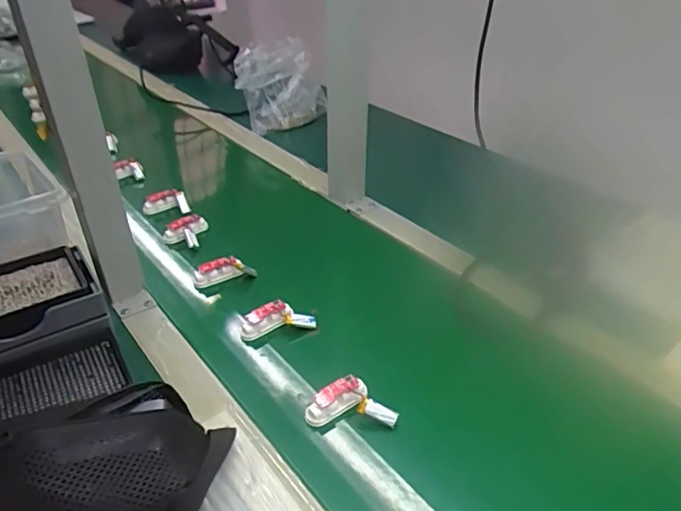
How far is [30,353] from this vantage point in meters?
0.482

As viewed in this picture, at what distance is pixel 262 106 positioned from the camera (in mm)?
1039

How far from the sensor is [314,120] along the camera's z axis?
3.390 ft

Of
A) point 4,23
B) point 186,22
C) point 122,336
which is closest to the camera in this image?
point 122,336

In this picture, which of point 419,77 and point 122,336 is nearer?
point 122,336

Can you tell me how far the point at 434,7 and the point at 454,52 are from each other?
85 millimetres

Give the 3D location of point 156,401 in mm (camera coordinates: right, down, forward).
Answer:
(-139, 110, 398)

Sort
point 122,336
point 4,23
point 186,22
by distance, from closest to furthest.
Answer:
point 122,336, point 186,22, point 4,23

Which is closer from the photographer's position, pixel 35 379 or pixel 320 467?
pixel 35 379

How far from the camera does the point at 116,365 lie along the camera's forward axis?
0.502 m

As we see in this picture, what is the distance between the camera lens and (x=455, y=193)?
0.986 metres

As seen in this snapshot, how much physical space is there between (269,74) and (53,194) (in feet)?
1.797

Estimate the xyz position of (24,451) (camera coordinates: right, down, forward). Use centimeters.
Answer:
(-19.6, 12.2, 32.6)

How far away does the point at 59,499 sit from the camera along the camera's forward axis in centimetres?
31.8

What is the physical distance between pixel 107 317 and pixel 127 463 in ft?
0.651

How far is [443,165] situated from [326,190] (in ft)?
0.786

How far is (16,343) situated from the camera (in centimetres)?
47.5

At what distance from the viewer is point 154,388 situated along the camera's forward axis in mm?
411

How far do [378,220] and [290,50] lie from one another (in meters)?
0.451

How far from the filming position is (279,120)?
100.2 cm

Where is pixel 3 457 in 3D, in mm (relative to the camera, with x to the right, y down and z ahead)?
(-207, 124, 323)

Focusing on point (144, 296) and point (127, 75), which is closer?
point (144, 296)

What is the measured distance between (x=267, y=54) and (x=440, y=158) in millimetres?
369
